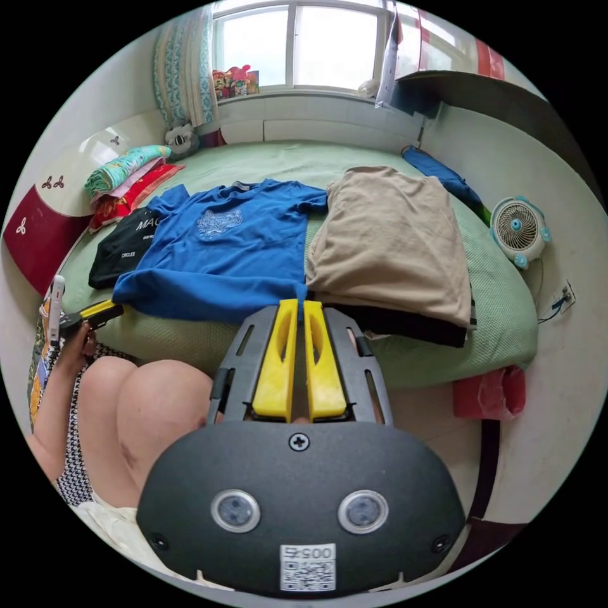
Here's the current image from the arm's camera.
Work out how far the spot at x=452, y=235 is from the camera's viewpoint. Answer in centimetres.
The depth is 25.0 cm.

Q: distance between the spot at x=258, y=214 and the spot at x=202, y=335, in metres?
Just about 0.352 m.

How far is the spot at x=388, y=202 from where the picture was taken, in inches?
Close to 10.5 in.

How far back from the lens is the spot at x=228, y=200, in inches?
18.6 in or so.

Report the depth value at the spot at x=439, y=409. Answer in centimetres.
I'd say 69.3 cm.

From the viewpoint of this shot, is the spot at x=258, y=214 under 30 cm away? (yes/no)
No

